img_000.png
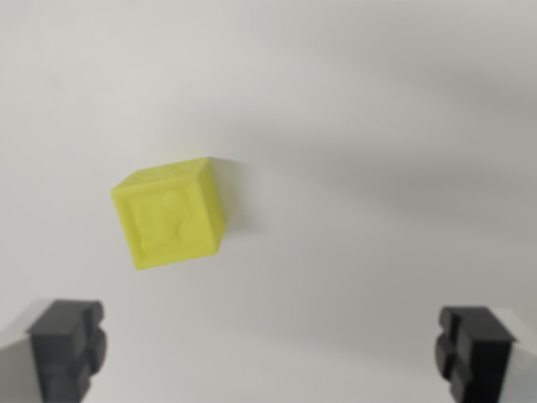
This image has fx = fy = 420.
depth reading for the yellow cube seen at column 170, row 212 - 26 cm
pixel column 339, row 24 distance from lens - 28 cm
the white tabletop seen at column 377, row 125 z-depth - 30 cm
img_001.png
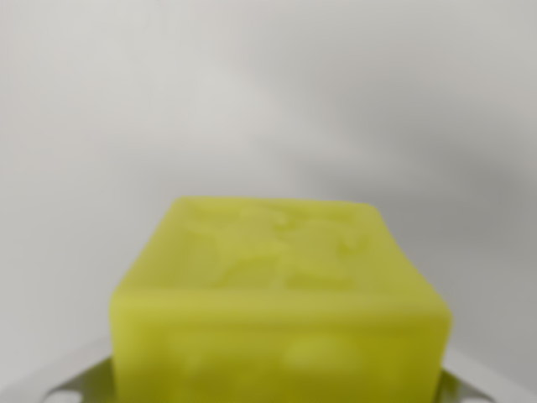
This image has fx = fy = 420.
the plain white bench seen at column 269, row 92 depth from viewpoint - 21 cm
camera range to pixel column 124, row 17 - 20 cm
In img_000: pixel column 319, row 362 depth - 35 cm
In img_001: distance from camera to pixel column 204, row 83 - 21 cm
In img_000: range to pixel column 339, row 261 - 33 cm
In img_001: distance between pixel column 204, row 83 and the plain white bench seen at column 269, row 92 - 3 cm
